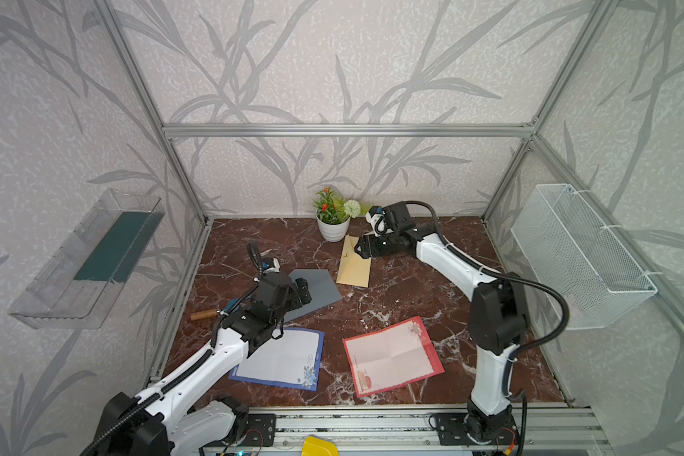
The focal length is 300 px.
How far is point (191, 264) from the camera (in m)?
1.128
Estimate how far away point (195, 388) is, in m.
0.460
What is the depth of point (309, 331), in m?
0.907
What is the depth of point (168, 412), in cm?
41.7
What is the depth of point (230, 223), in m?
1.217
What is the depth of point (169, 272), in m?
1.037
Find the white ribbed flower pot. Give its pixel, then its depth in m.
(337, 232), 1.096 m
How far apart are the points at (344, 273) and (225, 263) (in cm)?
43.6
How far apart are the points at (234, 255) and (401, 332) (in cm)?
65.1
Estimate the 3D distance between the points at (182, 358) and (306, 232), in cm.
59.4
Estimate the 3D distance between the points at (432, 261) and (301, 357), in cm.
47.3
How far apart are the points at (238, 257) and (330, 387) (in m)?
0.565
